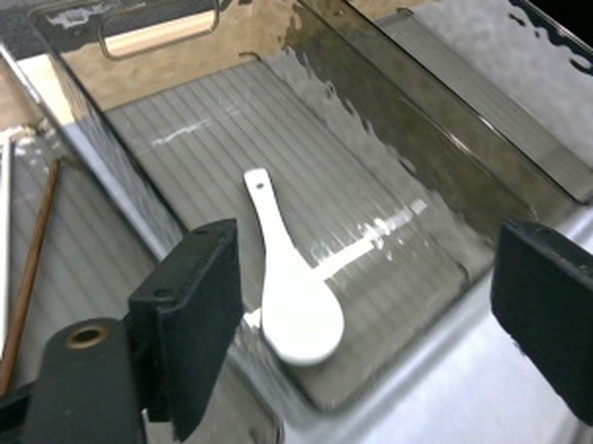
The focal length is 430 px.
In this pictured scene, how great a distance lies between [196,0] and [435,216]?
225 mm

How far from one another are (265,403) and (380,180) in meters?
0.196

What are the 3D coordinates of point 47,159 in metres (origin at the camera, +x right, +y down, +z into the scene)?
(-0.156, -0.040, 0.281)

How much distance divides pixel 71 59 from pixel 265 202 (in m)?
0.150

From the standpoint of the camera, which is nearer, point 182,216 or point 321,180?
point 182,216

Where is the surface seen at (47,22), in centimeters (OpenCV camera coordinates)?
(-14.0, -11.3, 25.1)

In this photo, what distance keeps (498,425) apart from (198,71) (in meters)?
0.317

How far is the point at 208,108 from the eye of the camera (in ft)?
1.055

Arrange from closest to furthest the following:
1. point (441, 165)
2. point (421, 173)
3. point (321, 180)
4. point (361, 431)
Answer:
point (361, 431) → point (441, 165) → point (421, 173) → point (321, 180)

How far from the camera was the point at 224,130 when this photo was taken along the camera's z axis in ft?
1.023

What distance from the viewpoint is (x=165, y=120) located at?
310mm

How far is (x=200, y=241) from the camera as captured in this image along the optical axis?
92 mm

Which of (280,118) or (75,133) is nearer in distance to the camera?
(75,133)

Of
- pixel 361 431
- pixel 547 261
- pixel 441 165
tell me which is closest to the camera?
pixel 547 261

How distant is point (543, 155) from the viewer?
346 mm

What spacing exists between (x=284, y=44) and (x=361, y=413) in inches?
10.59

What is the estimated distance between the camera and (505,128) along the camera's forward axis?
35.8 cm

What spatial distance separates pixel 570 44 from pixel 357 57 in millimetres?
187

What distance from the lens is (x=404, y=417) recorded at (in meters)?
0.227

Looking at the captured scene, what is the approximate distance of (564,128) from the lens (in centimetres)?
35.0

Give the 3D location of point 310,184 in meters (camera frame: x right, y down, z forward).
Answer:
(0.010, -0.026, 0.297)

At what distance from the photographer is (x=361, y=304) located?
0.842ft
